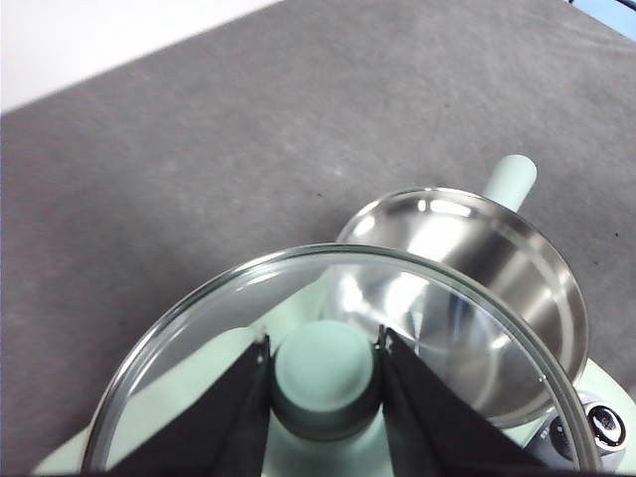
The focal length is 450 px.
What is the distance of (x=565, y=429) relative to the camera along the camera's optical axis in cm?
14.9

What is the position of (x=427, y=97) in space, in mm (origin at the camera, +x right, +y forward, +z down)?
(131, 579, -181)

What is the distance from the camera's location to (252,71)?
568 millimetres

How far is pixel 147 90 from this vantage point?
528 millimetres

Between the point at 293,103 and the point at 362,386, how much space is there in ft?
1.583

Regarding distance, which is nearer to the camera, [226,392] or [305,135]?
[226,392]

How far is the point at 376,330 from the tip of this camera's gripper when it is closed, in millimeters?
75

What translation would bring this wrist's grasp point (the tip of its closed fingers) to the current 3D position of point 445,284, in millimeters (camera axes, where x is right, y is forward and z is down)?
(49, 63, -11)

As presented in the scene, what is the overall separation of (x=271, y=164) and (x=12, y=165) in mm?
256

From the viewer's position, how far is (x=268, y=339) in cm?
11.5

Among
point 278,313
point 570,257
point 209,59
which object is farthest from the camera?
point 209,59

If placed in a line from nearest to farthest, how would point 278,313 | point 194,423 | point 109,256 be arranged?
point 194,423, point 278,313, point 109,256

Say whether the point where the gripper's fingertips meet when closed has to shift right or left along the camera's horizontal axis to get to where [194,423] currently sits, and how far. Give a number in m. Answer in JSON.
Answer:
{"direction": "left", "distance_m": 0.024}

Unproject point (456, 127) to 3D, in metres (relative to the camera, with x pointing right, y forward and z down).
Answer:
(0.161, 0.556, -0.137)

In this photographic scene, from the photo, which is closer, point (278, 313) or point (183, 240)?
point (278, 313)

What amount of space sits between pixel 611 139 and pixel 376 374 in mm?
608

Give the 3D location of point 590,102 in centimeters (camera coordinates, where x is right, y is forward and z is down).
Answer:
(35.7, 61.1, -18.3)

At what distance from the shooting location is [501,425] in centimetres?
17.5

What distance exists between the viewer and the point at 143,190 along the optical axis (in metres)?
0.452

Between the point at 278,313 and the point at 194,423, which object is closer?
the point at 194,423

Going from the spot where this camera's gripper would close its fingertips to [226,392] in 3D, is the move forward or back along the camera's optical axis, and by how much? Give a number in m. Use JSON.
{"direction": "back", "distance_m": 0.034}

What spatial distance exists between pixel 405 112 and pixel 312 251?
1.352 ft

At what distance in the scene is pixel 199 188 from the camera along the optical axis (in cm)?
46.2

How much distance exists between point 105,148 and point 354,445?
0.455 m

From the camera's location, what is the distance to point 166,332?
172 mm

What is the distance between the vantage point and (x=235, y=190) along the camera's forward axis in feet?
1.530

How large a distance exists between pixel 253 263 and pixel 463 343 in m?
0.092
